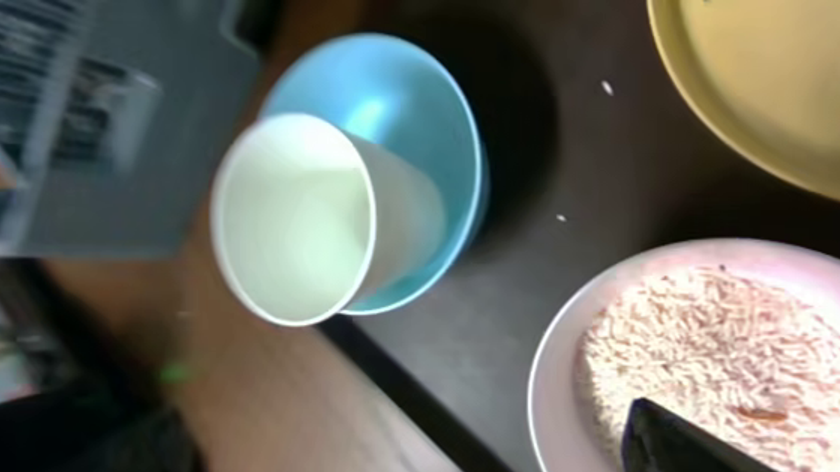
Centring the white bowl seen at (822, 279) horizontally in the photo means moving it to the left.
The horizontal direction the blue bowl seen at (368, 83) must move in the image to reach the white bowl seen at (822, 279) is right.
To line the pale yellow plate seen at (765, 57) up with the gripper, the robot's other arm would have to move it in this image to the left.
the depth move for the white bowl seen at (822, 279) to reach the blue bowl seen at (368, 83), relative to the camera, is farther
the on-screen vertical direction for getting the pale yellow plate seen at (765, 57) to the white bowl seen at (822, 279) is down
